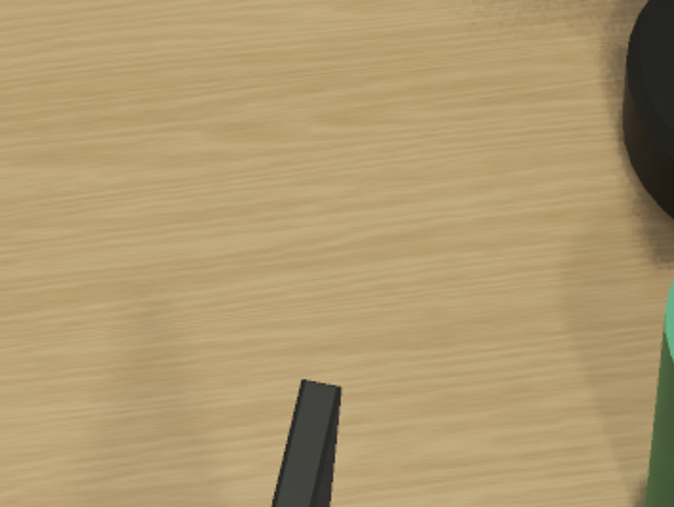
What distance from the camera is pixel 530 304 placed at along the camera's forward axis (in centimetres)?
69.7

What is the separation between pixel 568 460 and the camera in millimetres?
664

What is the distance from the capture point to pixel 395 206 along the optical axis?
2.367 feet

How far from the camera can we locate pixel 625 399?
2.215 ft

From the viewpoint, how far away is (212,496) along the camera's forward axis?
0.662 m
